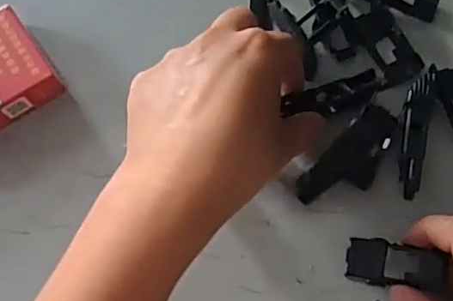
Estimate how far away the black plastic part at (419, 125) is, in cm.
32.8
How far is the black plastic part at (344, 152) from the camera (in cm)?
32.7
